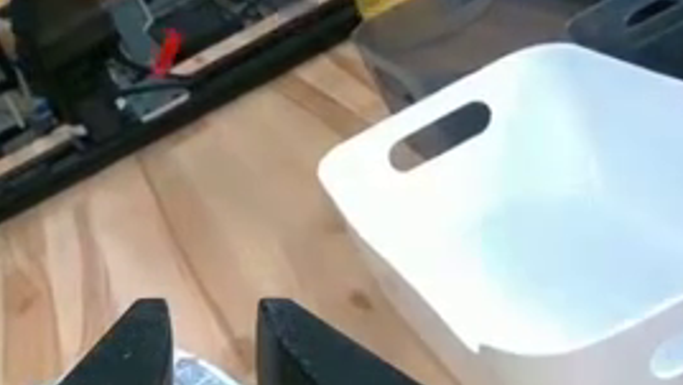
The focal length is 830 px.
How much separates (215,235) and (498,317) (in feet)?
0.76

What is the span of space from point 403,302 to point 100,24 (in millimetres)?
431

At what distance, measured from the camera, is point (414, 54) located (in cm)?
58.5

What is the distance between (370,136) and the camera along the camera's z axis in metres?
0.43

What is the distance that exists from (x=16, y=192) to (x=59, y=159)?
59mm

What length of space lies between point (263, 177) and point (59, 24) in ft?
0.74

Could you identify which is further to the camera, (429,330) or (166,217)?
(166,217)

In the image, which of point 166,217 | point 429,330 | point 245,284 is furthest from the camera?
point 166,217

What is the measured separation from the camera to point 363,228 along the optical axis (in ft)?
1.27

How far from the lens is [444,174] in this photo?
44.3 centimetres

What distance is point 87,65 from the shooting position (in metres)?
0.73

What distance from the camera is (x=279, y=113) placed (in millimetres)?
718

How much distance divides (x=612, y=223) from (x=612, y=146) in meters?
0.04

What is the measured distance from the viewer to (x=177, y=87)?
0.81m

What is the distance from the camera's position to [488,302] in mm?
417

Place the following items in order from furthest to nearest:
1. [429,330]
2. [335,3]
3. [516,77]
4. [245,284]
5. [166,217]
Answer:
[335,3] > [166,217] > [245,284] > [516,77] > [429,330]

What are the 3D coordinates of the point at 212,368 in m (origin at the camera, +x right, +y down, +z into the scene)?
(-0.069, 0.094, 0.440)

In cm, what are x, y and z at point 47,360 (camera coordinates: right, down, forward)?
(-18.8, 10.9, 50.9)

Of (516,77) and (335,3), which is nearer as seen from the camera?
(516,77)

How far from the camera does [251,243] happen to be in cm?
54.5

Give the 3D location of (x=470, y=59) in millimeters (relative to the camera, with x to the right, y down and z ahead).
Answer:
(81, -88, 585)

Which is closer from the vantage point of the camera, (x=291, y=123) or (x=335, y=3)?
(x=291, y=123)
